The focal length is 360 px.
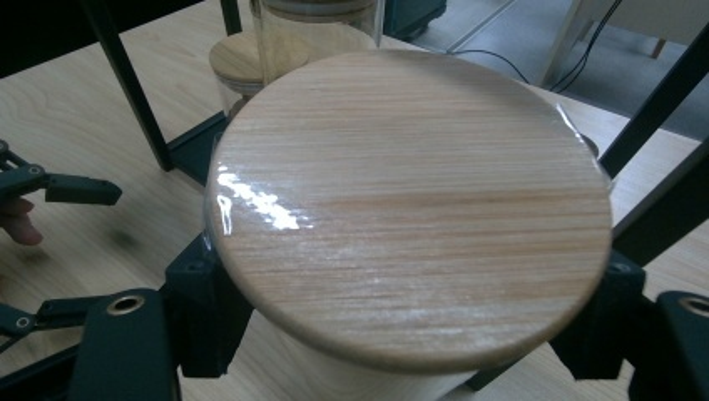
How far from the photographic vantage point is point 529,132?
7.3cm

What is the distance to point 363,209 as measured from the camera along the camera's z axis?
0.202ft

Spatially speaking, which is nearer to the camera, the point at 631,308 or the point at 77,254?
the point at 631,308

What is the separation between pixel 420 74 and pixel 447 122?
16 mm

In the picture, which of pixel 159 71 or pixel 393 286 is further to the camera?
pixel 159 71

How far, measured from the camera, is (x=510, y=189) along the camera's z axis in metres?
0.065

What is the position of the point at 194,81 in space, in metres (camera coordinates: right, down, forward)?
(-0.213, -0.159, 0.484)

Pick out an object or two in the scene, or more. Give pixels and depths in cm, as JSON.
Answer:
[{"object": "wide round wooden lid", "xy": [410, 226], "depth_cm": 6.0}]

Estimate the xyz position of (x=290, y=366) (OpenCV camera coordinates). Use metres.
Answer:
(-0.042, 0.109, 0.237)

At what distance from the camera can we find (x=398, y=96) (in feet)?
0.255

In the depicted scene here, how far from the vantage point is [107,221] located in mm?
317

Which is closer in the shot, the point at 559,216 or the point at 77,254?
the point at 559,216

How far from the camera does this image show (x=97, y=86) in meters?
0.461

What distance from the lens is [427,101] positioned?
0.077 metres

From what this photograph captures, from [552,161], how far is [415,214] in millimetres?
30

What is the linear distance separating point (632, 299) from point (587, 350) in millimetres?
13

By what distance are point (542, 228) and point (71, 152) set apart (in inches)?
17.87

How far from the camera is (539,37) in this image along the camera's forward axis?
2.193 metres
